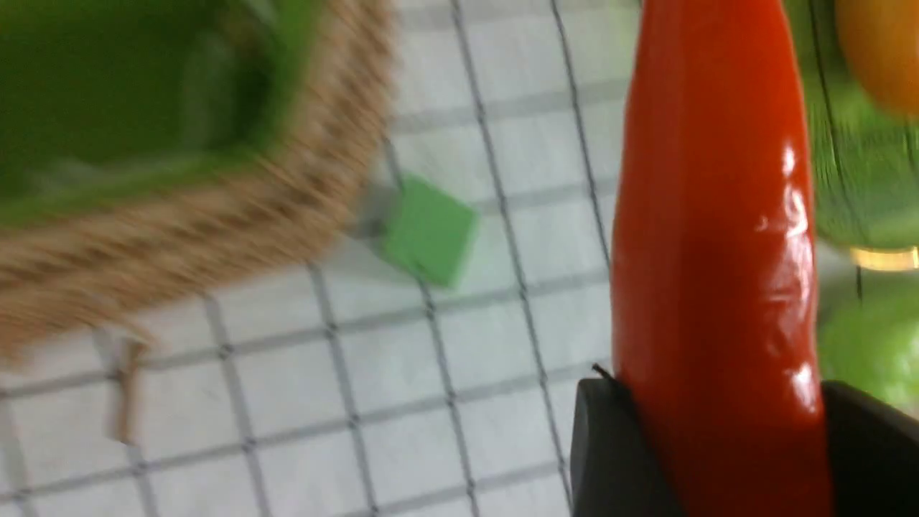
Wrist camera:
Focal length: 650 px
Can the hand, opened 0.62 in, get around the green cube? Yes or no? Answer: no
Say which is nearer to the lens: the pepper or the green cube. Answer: pepper
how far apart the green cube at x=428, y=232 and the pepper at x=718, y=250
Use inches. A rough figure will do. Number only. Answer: 8
